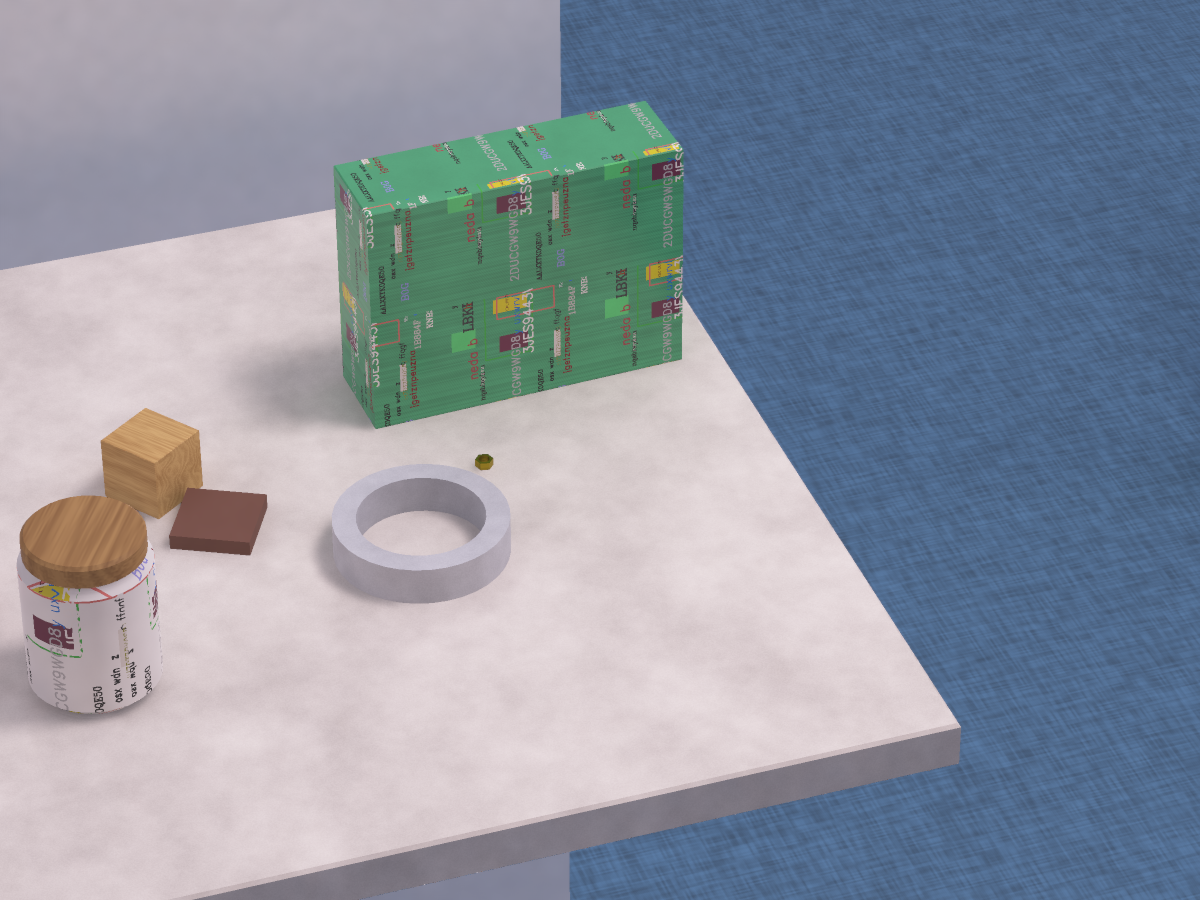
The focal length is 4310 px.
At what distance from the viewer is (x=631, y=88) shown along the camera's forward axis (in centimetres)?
473.5

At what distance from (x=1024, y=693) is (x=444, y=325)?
4.586ft

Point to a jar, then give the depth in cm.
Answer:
(89, 605), 234.3 cm

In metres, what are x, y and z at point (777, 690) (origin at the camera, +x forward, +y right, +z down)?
(2.410, 0.099, 0.135)

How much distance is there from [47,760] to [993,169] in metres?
2.393

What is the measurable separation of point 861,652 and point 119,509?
42.6 cm

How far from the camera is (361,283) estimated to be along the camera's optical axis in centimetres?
257.0

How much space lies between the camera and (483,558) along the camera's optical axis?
247.6 centimetres

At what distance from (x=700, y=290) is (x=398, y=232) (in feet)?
6.168

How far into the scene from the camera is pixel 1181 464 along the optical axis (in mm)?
4157

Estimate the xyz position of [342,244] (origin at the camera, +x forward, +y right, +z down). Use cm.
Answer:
(259.2, -15.5, -12.4)

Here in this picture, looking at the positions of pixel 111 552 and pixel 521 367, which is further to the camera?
pixel 521 367

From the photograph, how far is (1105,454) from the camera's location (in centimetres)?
417.1

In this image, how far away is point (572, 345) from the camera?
263.6 centimetres

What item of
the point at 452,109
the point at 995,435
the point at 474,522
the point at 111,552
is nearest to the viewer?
the point at 111,552

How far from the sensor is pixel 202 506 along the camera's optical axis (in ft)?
8.323

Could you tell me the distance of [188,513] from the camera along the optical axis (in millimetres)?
2531

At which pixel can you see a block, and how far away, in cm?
(151, 462), 251.9 cm

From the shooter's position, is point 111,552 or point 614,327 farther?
point 614,327
